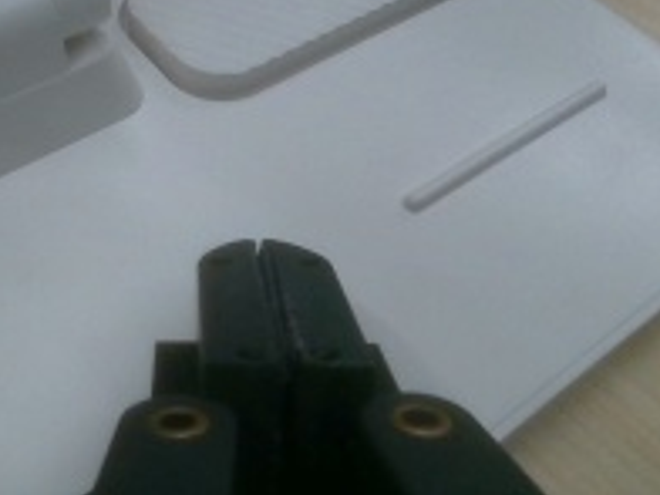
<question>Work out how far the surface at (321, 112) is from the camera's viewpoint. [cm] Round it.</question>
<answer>Measured from the camera, the surface at (321, 112) is 15cm away.</answer>
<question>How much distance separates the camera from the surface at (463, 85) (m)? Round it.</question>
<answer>The z-distance from the camera to the surface at (463, 85) is 0.16m.</answer>
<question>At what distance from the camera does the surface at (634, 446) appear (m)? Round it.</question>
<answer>From the viewpoint of this photo, the surface at (634, 446) is 0.13m away.</answer>
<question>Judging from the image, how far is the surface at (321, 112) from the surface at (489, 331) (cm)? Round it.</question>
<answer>A straight line from the surface at (321, 112) to the surface at (489, 331) would be 5cm long.</answer>
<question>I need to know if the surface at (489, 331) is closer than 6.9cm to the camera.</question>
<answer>no</answer>
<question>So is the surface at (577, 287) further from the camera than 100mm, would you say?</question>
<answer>yes</answer>
